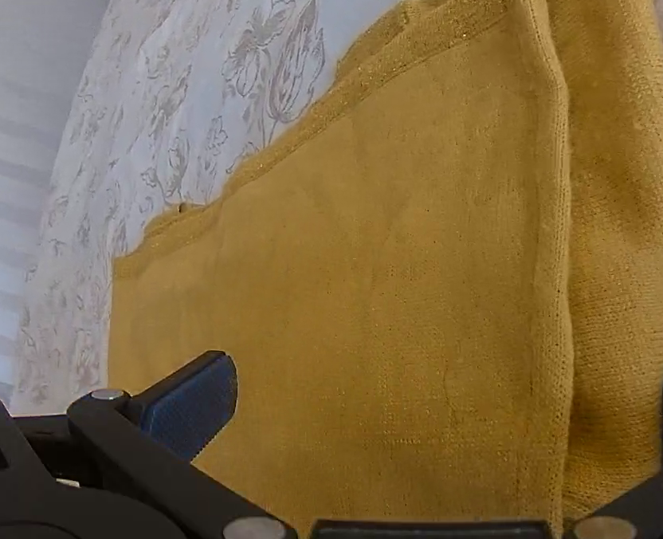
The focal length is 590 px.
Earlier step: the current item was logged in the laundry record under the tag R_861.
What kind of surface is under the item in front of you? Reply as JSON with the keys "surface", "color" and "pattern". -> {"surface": "fabric cover", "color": "whitish", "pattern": "floral outlines"}
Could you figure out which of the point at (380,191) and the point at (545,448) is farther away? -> point at (380,191)
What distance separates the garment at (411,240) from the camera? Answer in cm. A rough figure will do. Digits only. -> 17
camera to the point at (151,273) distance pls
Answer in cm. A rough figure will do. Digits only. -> 41
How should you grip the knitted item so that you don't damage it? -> Pinch an edge gently, without snagging the knit.
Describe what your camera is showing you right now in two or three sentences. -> A mustard-yellow knitted item lies spread out and partly folded, filling most of the view. Beneath it is a pale fabric with a floral outline pattern. Parts of my black gripper, including a blue textured pad, show along the bottom edge.
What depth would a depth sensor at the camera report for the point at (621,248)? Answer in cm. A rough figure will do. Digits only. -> 11
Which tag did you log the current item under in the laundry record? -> R_861
